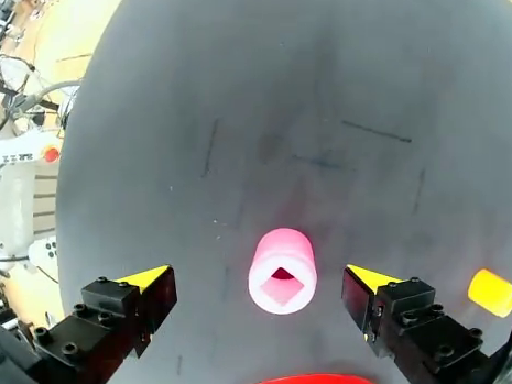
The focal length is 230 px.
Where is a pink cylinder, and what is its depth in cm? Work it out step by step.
Position in the image: (293, 255)
Edge pixels: (250, 271), (315, 271)
Size in the image = 315 - 250 = 65 px
Physical size ≈ 3.3 cm
Depth = focal length · physical size / size in the image = 230 · 3.3 / 65 = 11.7 cm
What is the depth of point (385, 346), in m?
0.061
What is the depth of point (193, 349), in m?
0.172
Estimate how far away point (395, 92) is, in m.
0.142
